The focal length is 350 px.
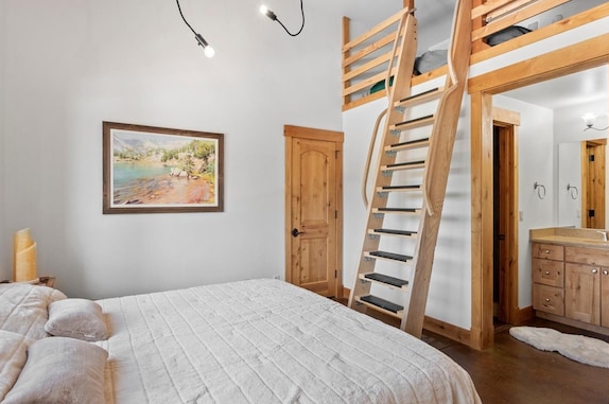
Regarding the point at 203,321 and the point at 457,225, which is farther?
the point at 457,225

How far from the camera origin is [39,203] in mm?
2754

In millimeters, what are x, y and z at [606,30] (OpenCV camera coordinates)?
(1860, -1060, 2197)

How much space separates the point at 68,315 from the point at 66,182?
164 cm

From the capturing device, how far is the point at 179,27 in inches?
130

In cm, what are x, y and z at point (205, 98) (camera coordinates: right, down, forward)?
(-98, -102, 344)

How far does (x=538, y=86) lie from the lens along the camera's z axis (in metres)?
3.23

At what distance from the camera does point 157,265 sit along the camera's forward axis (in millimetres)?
3217

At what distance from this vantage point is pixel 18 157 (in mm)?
2675

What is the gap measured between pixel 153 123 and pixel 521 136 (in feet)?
12.2

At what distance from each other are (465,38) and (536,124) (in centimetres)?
164

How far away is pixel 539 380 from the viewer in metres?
2.45

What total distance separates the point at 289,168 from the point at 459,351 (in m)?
2.40

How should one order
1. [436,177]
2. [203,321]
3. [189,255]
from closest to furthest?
[203,321], [436,177], [189,255]

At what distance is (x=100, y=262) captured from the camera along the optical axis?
2.98 meters

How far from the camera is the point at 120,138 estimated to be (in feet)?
9.91

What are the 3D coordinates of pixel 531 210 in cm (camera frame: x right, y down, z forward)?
(243, 9, 382)

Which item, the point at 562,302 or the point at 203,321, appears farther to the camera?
the point at 562,302

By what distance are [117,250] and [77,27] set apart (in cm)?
190

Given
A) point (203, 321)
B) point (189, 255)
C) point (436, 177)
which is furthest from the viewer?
point (189, 255)

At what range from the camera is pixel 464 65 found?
295cm

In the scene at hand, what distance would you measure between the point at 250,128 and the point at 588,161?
378cm

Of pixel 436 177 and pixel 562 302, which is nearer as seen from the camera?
pixel 436 177
